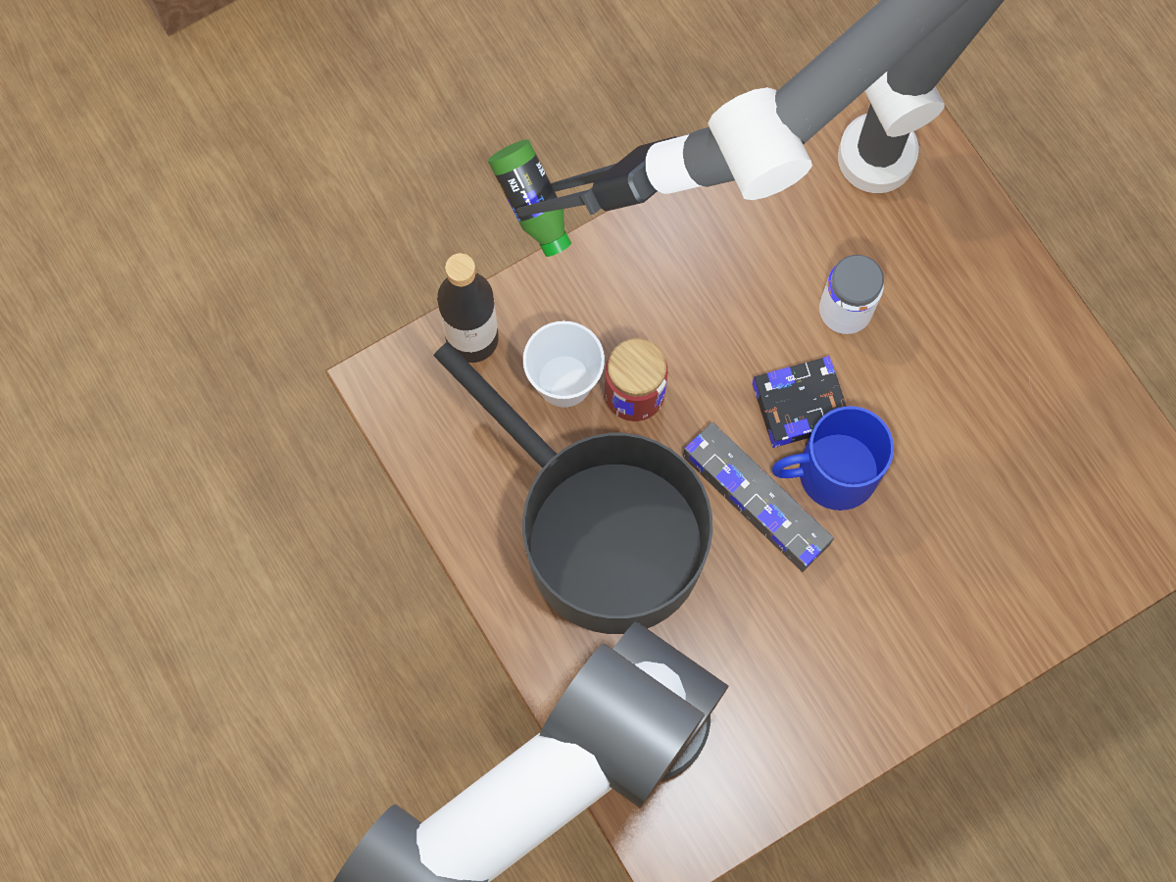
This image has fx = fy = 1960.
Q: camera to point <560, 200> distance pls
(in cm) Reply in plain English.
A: Point <560, 200> lies at roughly 190 cm from the camera.
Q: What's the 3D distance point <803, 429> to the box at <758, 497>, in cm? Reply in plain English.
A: A straight line from point <803, 429> to the box at <758, 497> would be 10 cm long.
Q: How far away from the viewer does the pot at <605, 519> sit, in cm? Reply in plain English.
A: The depth at the pot at <605, 519> is 217 cm.
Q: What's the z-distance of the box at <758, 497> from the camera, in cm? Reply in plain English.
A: In camera coordinates, the box at <758, 497> has a depth of 215 cm.
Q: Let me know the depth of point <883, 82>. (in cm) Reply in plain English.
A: Along the camera's viewing axis, point <883, 82> is 209 cm out.
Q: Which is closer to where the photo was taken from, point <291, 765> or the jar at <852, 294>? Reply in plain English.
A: Looking at point <291, 765> and the jar at <852, 294>, the camera sits closer to the jar at <852, 294>.
